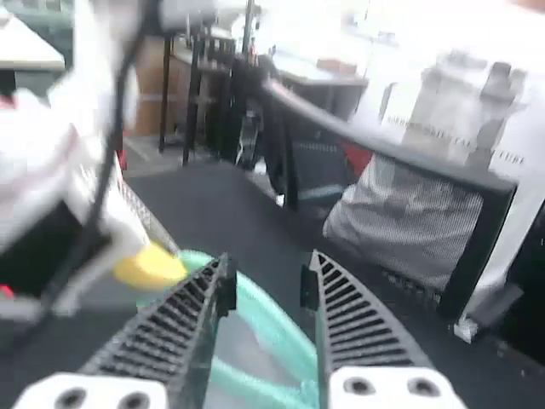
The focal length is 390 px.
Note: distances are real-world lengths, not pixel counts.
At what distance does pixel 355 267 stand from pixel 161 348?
54.5 cm

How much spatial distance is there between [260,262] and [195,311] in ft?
1.512

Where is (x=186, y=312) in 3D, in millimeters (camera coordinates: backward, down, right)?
(-99, 29, -21)

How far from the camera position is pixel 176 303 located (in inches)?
3.99

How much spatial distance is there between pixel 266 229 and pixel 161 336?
21.37 inches

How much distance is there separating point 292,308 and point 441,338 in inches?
7.72

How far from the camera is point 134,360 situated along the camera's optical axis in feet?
0.271

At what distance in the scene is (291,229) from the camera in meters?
0.644

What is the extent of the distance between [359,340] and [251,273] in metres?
0.451

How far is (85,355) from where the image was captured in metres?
0.379

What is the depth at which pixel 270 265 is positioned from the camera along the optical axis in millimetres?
554

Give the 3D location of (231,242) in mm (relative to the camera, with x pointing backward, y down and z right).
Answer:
(-587, 65, -54)

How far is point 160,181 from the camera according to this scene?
28.22 inches

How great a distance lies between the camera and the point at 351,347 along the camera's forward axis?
87 millimetres

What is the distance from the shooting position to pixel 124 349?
0.085 meters

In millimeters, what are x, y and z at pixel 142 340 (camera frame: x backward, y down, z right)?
(-88, 32, -28)

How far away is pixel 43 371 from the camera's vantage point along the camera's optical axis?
13.97 inches
